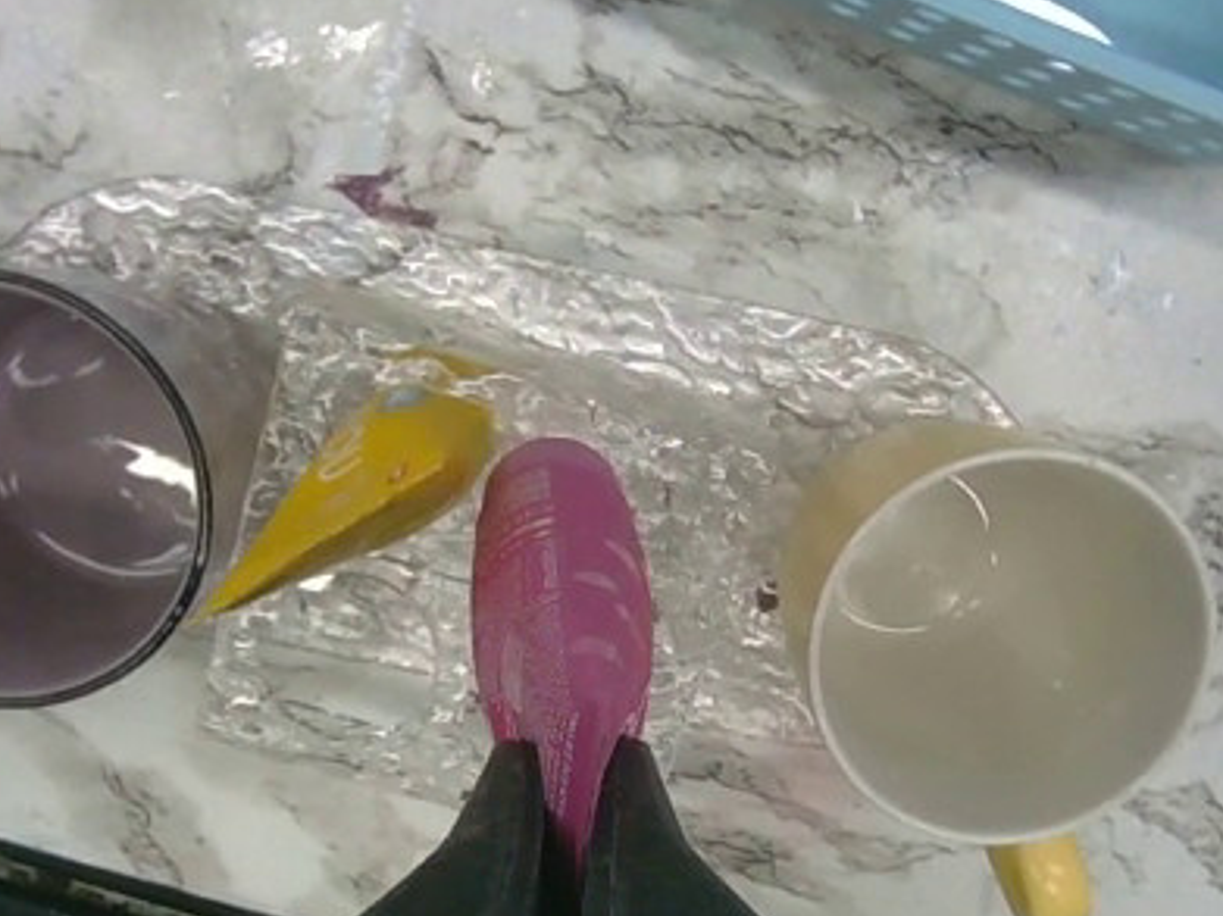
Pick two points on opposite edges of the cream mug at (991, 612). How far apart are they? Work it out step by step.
Physical size ≈ 7.9 cm
Opposite edges: (889, 812), (1074, 450)
Size in pixels = √((1074 − 889)² + (812 − 450)²) = 407 px
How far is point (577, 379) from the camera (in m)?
0.33
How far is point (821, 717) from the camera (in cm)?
23.9
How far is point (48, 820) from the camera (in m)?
0.36
